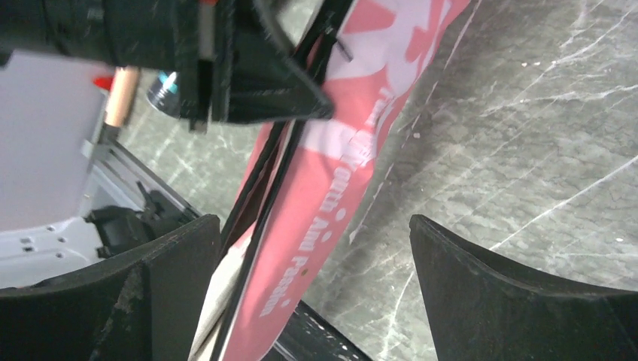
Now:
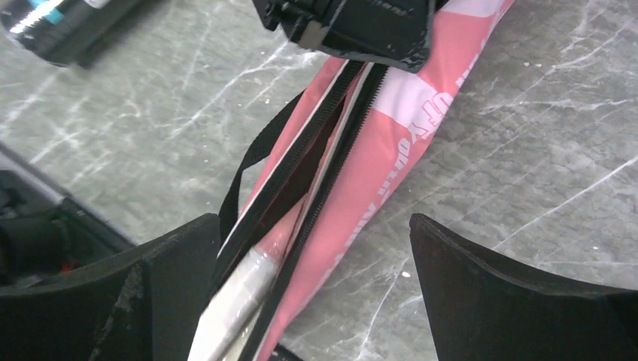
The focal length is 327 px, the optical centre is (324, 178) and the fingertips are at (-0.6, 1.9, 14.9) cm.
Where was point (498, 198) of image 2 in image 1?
[505, 193]
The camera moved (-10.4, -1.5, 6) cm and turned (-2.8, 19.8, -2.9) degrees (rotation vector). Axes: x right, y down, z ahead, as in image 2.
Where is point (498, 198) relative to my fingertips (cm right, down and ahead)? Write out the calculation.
Match in image 1: (505, 193)
Lens distortion: small
Corrected for the turn = (505, 193) rotated by (2.8, -19.8, 2.9) degrees = (376, 181)
Disparity in x = 376 - 498 = -122 px
Pixels from centre = 376 - 324 = 52 px
Depth = (focal length · move right - pixels from centre · move ahead) / disparity = (327 · (-10.4) - 52 · 6) / (-122) = (-3400.8 - 312) / (-122) = -3712.8 / (-122) = 30.4 cm
Right of the camera = (x - centre x) · depth / focal length = (498 - 324) · 30.4 / 327 = 16.2 cm
Down from the camera = (y - centre y) · depth / focal length = (198 - 178) · 30.4 / 327 = 1.9 cm
Offset = (right, down, depth) - fingertips = (16.2, 1.9, 30.4) - (-0.6, 1.9, 14.9) = (16.8, 0.0, 15.5) cm
Between the fingers? no
